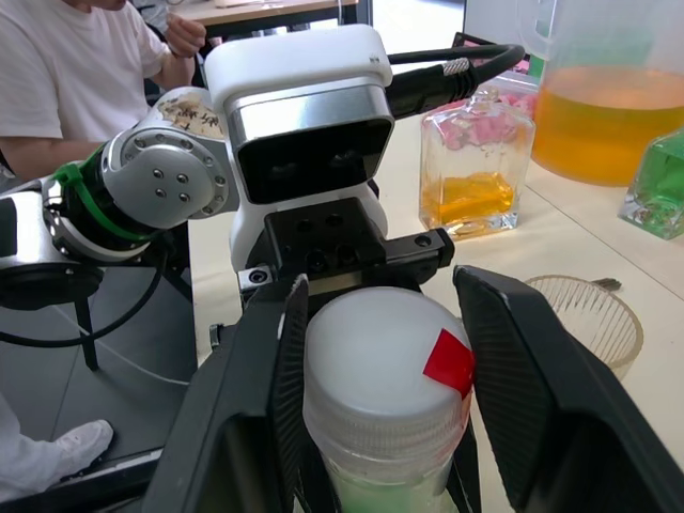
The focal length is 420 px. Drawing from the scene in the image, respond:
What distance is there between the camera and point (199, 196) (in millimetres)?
223

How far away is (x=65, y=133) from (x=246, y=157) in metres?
0.948

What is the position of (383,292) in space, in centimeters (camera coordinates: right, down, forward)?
(1.1, 0.9, 10.6)

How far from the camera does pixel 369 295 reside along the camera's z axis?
4.14 inches

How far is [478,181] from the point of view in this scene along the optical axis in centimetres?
41.0

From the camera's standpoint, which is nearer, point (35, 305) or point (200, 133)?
point (200, 133)

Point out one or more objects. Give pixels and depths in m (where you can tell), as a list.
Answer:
- cap (378, 368): 0.089 m
- white shirt (76, 75): 0.839 m
- square bottle (472, 171): 0.404 m
- glass (585, 316)

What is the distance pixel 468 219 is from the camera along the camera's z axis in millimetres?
428

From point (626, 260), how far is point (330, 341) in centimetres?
40.8

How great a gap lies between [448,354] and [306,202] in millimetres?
75

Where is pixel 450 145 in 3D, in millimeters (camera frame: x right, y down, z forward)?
(103, -102, 395)

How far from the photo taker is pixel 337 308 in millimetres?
103

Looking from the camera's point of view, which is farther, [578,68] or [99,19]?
[99,19]

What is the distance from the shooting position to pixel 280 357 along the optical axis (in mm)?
65

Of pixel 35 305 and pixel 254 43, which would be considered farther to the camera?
pixel 35 305

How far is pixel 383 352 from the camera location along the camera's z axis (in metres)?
0.089

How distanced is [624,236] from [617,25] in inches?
8.47

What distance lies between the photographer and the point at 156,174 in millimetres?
213
